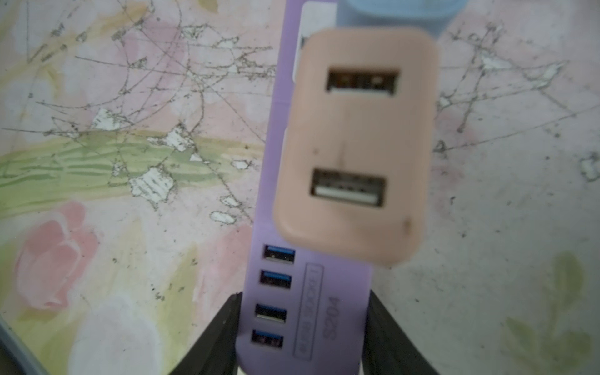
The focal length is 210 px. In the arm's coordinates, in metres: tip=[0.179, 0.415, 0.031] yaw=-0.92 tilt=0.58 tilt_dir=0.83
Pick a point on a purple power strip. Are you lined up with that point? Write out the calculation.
Purple power strip: at (313, 344)
Going straight down, the gripper lands at: (298, 304)
Error right in the image ~ 0.007 m
Error up in the image ~ -0.007 m
Image right, in the arm's axes = (cos(yaw), sin(yaw)) = (cos(-0.92), sin(-0.92)) = (0.606, -0.796)
Image up, in the arm's axes = (-sin(yaw), cos(yaw)) = (0.796, 0.606)
Move = error right * image right + error up * image up = 0.007 * (0.606, -0.796) + (-0.007) * (0.796, 0.606) = (-0.001, -0.010) m
Target = tip + move = (0.179, 0.415) + (-0.001, -0.010) = (0.178, 0.405) m
Length of the move = sqrt((-0.001)**2 + (-0.010)**2) = 0.010 m
Lined up (within 0.02 m)? 0.010 < 0.02, so yes
